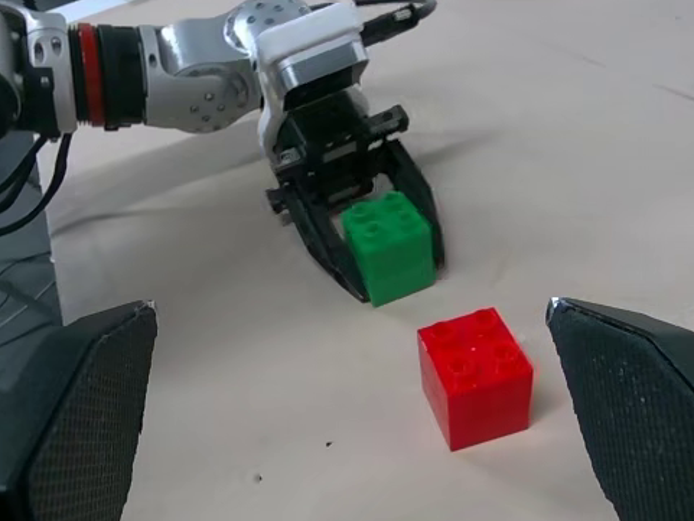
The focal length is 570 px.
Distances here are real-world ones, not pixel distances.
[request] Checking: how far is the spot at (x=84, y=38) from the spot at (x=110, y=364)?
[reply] 0.28 m
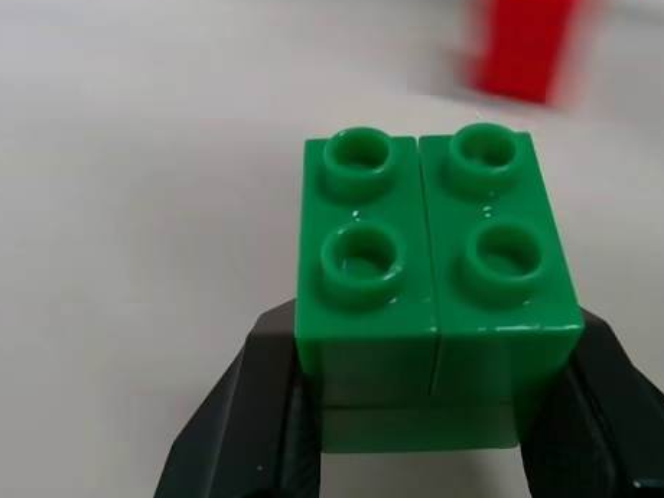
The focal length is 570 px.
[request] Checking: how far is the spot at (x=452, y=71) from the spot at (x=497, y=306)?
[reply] 0.16 m
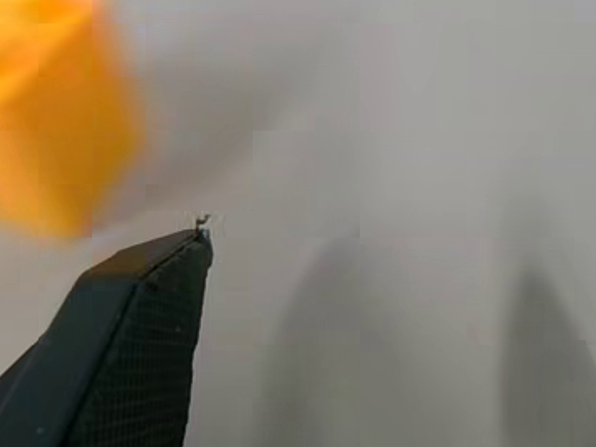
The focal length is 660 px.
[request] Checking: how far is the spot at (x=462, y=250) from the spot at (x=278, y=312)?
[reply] 0.04 m
